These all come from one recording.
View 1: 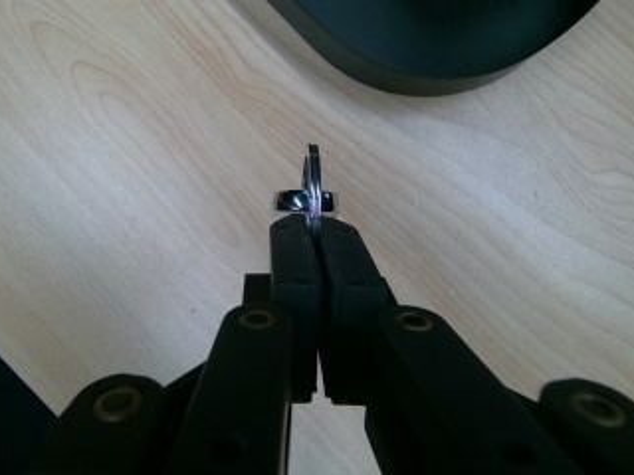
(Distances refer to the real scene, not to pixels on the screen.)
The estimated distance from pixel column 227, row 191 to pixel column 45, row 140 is 0.098 metres.
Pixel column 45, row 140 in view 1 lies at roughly 0.208 metres from the camera.
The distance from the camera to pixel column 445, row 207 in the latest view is 0.218 metres.
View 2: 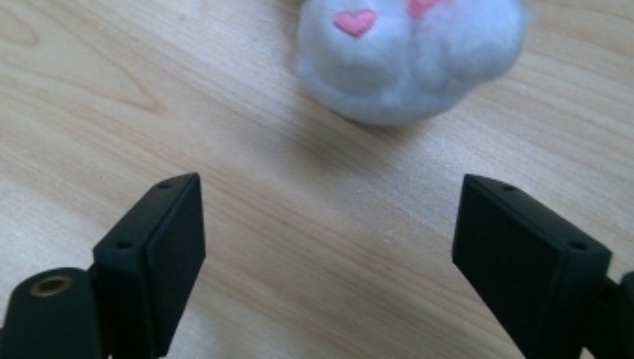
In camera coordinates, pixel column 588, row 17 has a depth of 0.152 metres.
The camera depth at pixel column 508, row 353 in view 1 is 0.223 metres.
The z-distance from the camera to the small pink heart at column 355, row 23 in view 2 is 0.089 metres.
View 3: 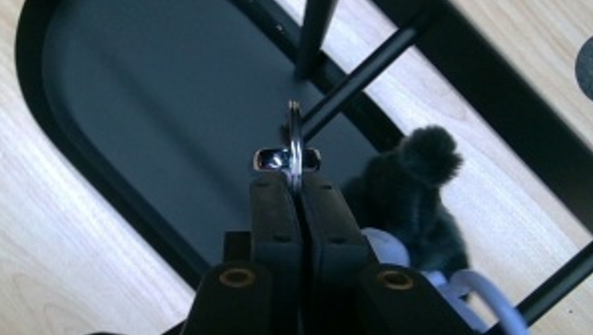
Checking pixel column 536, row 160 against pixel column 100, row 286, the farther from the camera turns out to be pixel column 100, row 286.
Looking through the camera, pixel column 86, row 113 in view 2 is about 0.130 metres away.
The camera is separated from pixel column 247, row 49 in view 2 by 0.139 metres.
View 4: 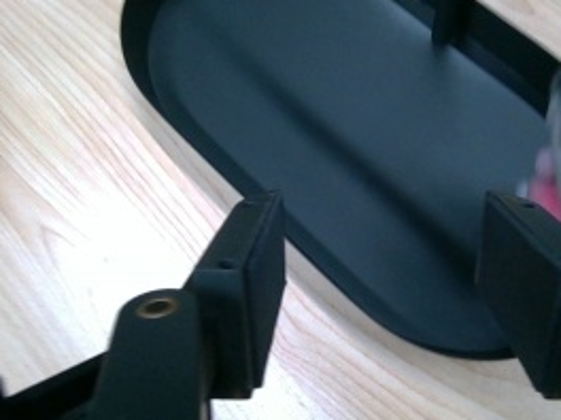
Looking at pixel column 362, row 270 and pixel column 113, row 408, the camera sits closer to pixel column 113, row 408.
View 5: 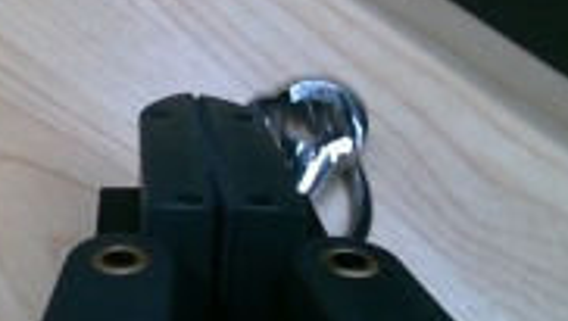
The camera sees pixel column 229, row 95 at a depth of 0.129 metres.
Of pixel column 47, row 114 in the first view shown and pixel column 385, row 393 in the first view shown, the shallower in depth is pixel column 385, row 393 in the first view shown.
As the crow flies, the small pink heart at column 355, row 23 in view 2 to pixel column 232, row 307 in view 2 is 0.088 metres.
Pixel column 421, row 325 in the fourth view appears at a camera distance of 0.219 metres.
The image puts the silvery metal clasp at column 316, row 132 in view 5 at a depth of 0.106 metres.
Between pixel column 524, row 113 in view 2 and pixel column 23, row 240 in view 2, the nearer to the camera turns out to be pixel column 23, row 240 in view 2.
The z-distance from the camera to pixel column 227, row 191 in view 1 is 0.213 metres.
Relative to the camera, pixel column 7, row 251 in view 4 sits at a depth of 0.277 metres.
